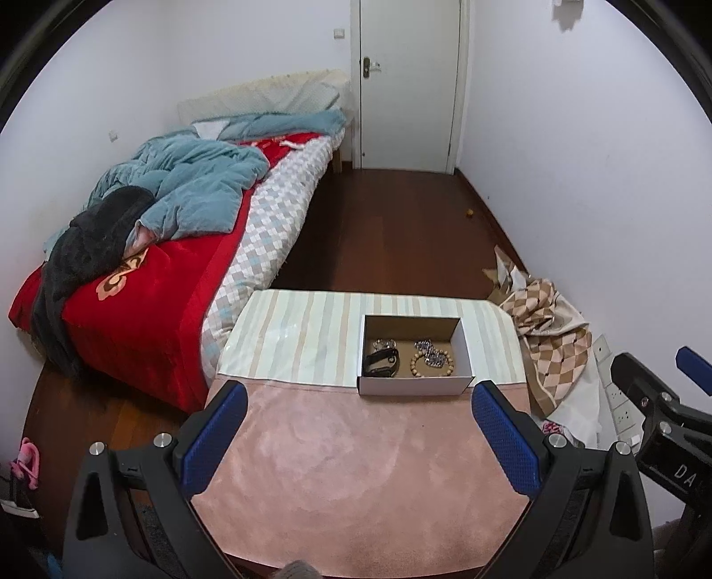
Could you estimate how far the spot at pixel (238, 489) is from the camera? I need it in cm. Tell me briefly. From the lens, the spot at pixel (238, 489) is about 31.6cm away.
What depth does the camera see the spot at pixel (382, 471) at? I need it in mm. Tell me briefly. The spot at pixel (382, 471) has a depth from the camera of 350mm.
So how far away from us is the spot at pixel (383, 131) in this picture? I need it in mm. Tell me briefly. Along the camera's viewing axis, the spot at pixel (383, 131) is 1990mm out.
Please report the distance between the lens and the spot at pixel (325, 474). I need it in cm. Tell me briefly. From the lens, the spot at pixel (325, 474) is about 34.6cm away.
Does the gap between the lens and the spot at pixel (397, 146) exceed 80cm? Yes
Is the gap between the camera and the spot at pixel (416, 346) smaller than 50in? Yes
